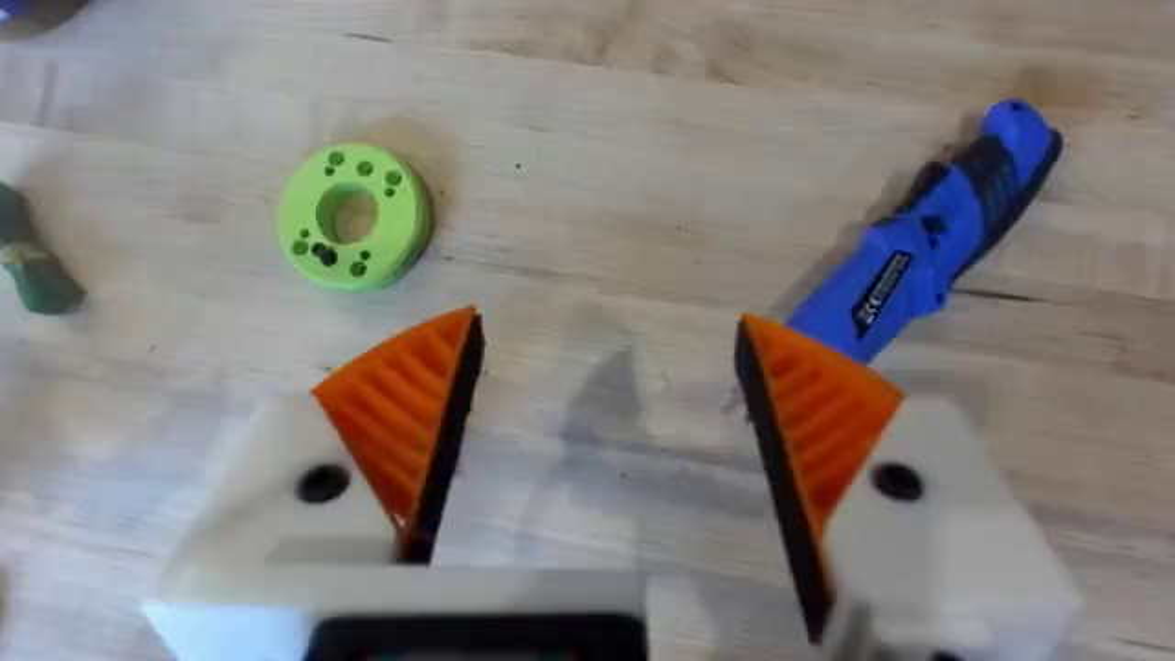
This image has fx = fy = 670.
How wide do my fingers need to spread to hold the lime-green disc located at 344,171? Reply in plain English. Around 3.5 in across.
